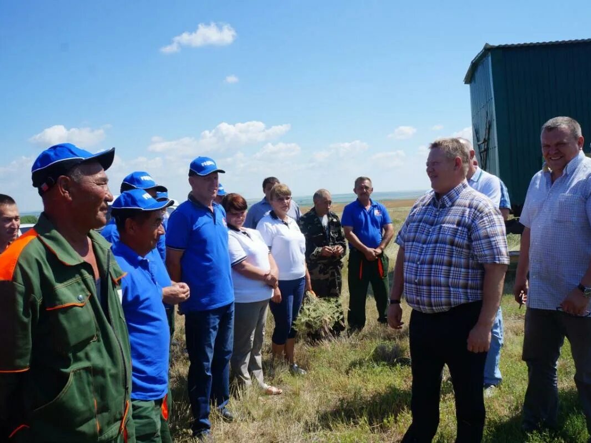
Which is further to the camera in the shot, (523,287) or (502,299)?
(502,299)

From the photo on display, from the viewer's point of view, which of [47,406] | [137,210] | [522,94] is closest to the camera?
[47,406]

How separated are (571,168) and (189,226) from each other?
103 inches

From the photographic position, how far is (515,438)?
10.9ft

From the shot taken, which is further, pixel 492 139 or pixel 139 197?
pixel 492 139

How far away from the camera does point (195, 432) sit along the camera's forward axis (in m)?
3.57

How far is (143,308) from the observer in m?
2.45

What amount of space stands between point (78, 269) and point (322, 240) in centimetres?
472

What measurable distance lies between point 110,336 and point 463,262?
1.88 meters

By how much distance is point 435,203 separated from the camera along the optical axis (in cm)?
303

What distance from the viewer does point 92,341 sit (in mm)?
1837

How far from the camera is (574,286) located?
3029 millimetres

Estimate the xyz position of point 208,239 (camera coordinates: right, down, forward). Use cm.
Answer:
(-65, 14, 370)

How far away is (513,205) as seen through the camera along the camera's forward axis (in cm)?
1033

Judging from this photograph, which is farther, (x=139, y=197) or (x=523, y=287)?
(x=523, y=287)

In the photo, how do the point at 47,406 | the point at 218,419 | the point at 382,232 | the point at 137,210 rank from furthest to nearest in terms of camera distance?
the point at 382,232 → the point at 218,419 → the point at 137,210 → the point at 47,406

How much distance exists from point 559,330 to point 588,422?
1.86 ft

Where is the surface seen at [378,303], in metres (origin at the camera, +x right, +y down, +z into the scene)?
(1.12, 1.11, 6.67)

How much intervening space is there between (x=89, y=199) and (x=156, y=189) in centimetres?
161

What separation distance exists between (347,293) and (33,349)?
8.16 m

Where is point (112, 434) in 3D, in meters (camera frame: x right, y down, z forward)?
(-0.70, 0.81, 1.90)

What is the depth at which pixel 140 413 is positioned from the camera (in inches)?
93.6

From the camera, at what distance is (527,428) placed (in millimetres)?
3374
